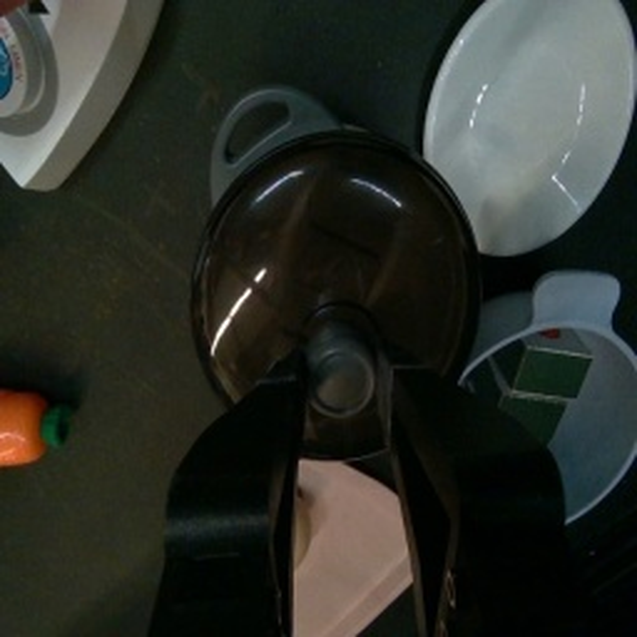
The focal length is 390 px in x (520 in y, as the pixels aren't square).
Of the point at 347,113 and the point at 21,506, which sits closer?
the point at 347,113

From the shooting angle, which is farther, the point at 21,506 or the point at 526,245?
the point at 21,506

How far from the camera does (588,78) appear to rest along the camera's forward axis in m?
0.191

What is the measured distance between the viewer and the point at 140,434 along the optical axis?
278 mm

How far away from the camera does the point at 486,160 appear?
0.677 feet

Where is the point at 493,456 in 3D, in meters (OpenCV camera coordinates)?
(0.034, 0.020, 0.076)

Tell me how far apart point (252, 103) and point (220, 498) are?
0.118 meters

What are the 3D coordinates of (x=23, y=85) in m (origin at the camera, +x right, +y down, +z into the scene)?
(-0.122, -0.071, 0.159)

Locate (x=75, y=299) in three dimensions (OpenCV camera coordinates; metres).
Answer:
(-0.150, -0.008, 0.237)

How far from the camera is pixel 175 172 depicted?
0.210 metres

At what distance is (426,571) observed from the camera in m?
0.101

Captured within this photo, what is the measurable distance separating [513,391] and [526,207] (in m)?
0.076

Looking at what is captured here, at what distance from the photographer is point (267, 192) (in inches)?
4.98

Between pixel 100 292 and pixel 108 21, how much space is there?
120 millimetres

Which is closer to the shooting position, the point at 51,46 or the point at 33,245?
the point at 51,46

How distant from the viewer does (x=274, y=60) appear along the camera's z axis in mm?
190

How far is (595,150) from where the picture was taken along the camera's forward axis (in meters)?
0.201

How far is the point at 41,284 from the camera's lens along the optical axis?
0.234 m

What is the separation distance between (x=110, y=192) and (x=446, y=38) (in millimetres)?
185

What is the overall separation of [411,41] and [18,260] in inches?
9.34

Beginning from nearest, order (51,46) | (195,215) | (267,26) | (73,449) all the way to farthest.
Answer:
(51,46) < (267,26) < (195,215) < (73,449)

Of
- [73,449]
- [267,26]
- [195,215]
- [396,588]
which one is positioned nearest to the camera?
[267,26]

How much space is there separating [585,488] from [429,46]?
0.214m
